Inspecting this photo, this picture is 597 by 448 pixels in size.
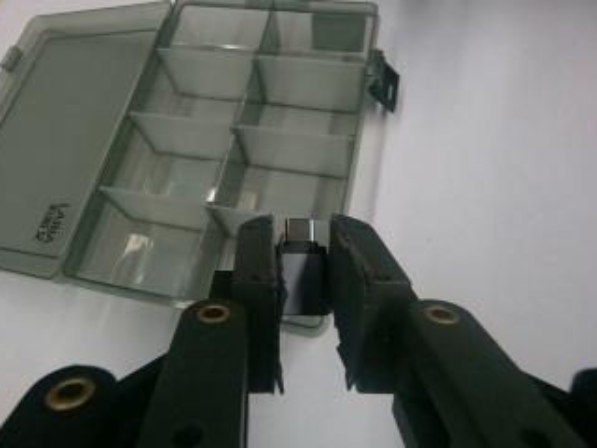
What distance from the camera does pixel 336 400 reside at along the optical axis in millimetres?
203

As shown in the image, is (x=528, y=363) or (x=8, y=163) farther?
(x=8, y=163)

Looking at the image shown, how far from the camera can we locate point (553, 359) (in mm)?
207

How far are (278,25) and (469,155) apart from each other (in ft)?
0.478

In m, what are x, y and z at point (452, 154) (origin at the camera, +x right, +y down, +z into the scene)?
(0.092, -0.042, 0.252)

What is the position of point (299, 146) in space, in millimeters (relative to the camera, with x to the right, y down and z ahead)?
(0, -43, 224)

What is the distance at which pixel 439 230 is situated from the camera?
0.234 m

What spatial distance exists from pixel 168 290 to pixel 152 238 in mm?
35

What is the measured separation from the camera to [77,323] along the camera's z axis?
8.81 inches

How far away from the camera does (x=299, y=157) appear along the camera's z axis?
234mm

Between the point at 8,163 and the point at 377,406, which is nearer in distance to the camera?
the point at 377,406

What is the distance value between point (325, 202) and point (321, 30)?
0.113 metres

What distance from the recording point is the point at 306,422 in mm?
200

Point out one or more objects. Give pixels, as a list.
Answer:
- small dark block (301,277)

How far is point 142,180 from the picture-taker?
25.3 centimetres

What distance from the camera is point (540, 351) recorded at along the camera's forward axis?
0.683 ft

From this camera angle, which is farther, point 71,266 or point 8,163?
point 8,163

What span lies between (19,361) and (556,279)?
0.297 m
